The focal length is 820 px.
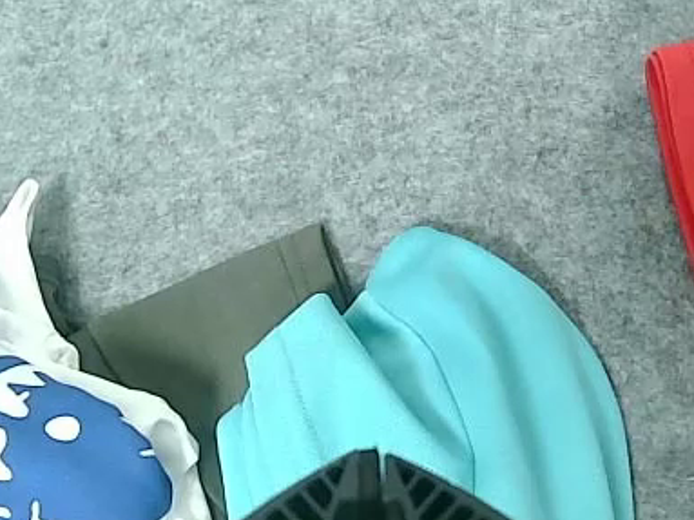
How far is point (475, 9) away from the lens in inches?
12.05

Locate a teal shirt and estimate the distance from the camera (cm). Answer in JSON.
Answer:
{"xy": [488, 366], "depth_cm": 26.7}

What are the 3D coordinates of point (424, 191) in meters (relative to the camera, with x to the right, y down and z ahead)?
(0.028, -0.025, 0.300)

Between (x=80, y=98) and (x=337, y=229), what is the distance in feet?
0.373

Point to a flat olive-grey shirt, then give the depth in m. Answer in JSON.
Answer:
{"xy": [209, 339], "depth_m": 0.300}

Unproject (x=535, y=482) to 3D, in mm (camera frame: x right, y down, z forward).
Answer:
(60, 71, 255)

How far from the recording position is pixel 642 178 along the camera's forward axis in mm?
285

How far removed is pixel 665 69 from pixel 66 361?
22.7 cm

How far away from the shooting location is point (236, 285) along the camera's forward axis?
0.990ft

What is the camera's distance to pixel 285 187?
311 mm

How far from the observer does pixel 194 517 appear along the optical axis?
27.6 centimetres

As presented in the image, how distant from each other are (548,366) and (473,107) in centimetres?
9.8

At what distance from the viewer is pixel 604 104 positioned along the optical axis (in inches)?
11.48

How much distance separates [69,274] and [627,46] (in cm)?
22.1

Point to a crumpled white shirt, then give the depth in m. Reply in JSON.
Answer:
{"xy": [9, 265], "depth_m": 0.306}

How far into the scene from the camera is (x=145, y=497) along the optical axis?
25.8cm

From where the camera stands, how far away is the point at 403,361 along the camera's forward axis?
10.73 inches
